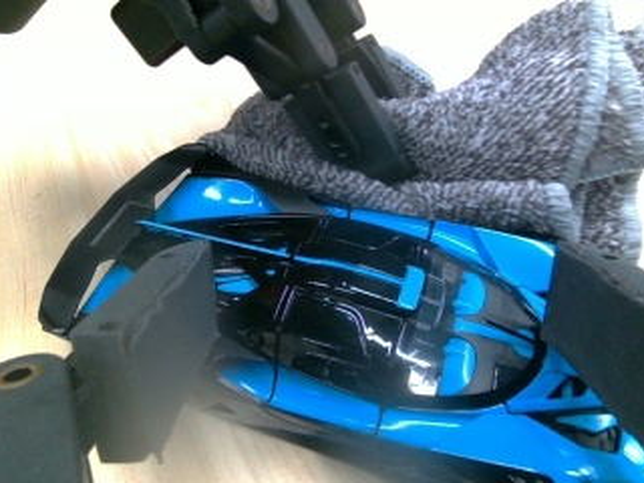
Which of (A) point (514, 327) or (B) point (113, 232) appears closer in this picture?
(A) point (514, 327)

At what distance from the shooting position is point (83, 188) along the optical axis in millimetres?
181

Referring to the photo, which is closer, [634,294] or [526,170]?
[634,294]

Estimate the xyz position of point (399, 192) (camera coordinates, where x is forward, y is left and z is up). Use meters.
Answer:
(0.123, -0.022, 0.014)

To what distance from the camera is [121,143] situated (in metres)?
0.198

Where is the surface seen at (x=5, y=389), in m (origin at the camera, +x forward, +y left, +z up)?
(0.058, 0.041, -0.019)

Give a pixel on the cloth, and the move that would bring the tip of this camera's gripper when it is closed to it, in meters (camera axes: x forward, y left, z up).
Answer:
(508, 131), offset (0.002, -0.036, 0.038)

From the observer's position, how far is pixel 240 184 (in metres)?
0.129

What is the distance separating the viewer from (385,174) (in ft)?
0.404

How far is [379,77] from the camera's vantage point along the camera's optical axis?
134 mm

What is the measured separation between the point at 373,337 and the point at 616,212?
0.078m

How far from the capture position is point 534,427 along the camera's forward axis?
0.276ft

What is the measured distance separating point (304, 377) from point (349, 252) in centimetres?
3.0

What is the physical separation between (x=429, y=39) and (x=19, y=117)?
0.213m

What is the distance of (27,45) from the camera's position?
0.274 m

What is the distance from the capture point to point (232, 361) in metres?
0.101

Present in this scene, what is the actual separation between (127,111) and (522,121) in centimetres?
18.2

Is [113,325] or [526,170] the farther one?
[526,170]
